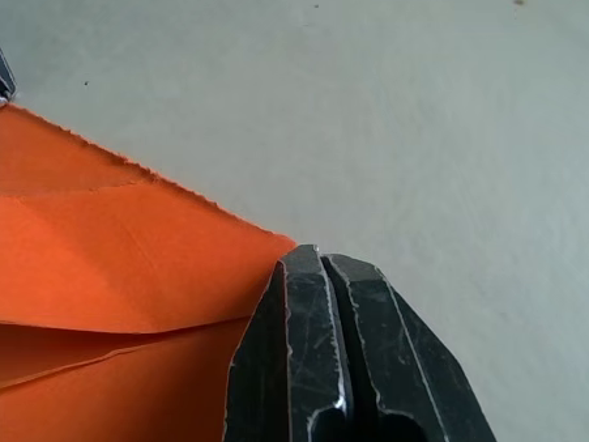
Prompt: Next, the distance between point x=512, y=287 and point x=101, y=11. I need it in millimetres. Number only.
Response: 130

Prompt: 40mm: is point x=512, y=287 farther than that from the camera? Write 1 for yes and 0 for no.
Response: 1

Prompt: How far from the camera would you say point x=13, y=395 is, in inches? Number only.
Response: 3.4

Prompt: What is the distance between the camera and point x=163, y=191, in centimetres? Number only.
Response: 11.3

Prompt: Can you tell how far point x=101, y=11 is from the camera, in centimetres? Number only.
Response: 14.4

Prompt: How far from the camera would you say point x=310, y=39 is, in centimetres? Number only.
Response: 14.3

